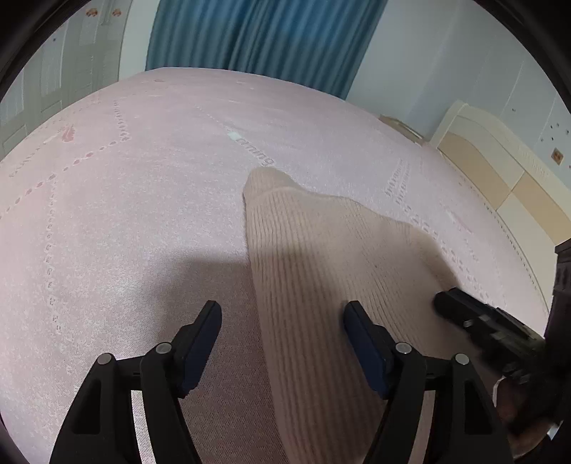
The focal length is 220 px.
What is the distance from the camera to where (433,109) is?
143.2cm

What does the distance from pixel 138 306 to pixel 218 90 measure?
0.69 m

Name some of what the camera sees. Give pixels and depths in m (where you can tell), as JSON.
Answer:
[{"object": "beige ribbed knit garment", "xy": [314, 271]}, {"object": "cream headboard", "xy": [500, 171]}, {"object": "pink bedspread", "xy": [125, 214], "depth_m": 0.174}, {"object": "blue curtain", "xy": [264, 39]}]

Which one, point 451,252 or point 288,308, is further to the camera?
point 451,252

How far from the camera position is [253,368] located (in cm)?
13.1

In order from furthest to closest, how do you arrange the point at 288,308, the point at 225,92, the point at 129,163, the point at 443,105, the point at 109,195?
1. the point at 443,105
2. the point at 225,92
3. the point at 129,163
4. the point at 109,195
5. the point at 288,308

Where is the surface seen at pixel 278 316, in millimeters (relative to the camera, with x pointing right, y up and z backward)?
(-2, -41, -126)

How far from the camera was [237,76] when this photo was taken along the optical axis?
0.87 metres

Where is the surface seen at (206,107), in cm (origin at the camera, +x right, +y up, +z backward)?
(-17.4, 32.0, -41.1)

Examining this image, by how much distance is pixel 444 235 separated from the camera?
35.3cm

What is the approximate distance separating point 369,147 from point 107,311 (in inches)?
25.77

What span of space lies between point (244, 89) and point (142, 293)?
779 mm

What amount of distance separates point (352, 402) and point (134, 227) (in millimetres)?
214

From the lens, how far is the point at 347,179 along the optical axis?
0.35 m

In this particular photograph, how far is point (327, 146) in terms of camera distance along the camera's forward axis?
42.3cm

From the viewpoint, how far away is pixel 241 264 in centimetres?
18.2

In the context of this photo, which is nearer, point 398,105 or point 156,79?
point 156,79

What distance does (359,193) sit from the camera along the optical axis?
12.89 inches
